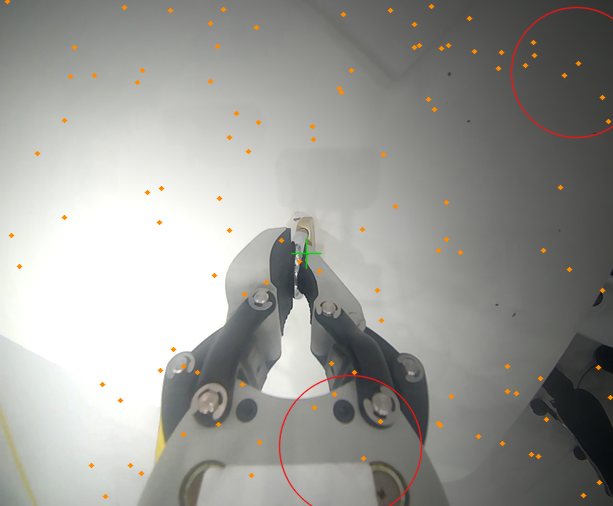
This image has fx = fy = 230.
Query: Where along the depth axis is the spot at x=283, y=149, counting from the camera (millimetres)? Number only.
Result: 153
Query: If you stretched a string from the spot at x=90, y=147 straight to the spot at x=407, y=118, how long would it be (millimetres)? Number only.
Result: 229
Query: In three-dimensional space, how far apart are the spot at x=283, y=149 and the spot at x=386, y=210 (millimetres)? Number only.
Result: 81
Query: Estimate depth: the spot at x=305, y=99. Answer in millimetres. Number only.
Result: 144
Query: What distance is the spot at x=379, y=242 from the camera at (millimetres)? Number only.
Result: 164
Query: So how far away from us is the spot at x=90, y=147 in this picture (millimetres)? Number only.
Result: 164
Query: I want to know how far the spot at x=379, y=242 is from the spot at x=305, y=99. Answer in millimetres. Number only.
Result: 107
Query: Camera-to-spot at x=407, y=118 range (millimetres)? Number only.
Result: 141
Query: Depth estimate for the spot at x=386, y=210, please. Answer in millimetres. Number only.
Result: 158
